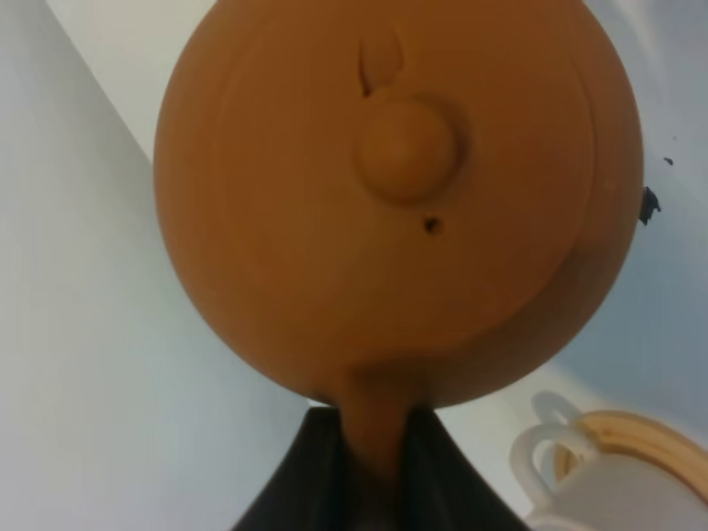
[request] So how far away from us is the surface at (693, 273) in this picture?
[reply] 18.7 centimeters
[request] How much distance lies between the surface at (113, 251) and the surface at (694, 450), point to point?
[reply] 35.3 centimeters
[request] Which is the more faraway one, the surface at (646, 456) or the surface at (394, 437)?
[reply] the surface at (646, 456)
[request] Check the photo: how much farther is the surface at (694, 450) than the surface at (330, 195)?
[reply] 11.2 centimeters
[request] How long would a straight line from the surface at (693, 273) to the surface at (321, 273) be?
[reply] 13.0 centimeters
